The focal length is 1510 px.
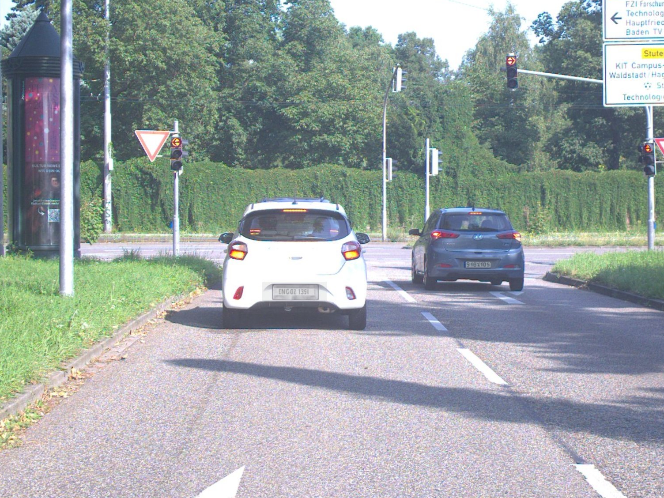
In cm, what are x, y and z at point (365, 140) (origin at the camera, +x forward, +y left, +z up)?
(7180, -158, 513)

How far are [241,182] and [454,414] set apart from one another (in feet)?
192

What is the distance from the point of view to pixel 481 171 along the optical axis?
231 ft

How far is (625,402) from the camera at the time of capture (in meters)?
11.6

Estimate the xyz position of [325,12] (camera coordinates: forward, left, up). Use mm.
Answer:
(76475, 327, 11890)

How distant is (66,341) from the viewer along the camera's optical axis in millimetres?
13167

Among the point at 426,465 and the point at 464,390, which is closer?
the point at 426,465

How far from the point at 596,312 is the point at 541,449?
12.3 m

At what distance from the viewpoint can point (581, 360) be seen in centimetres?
1459

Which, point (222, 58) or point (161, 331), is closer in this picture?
point (161, 331)

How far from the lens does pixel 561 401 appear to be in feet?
37.8

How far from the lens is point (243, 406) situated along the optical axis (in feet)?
36.5

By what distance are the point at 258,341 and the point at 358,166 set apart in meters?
53.6

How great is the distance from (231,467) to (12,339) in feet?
15.3

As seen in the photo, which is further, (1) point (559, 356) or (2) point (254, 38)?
(2) point (254, 38)

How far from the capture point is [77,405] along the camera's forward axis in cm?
1136

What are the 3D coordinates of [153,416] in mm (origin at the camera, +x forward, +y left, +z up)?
(10595, 1245, -1166)

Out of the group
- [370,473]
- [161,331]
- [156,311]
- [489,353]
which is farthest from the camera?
[156,311]

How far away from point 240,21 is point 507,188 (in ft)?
54.7

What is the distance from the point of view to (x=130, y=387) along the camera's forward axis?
1237 cm

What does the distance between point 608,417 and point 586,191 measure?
201 feet

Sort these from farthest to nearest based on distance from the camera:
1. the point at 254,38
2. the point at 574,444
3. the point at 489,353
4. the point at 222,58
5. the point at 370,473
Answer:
the point at 254,38 → the point at 222,58 → the point at 489,353 → the point at 574,444 → the point at 370,473

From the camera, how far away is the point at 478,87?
71.2 meters
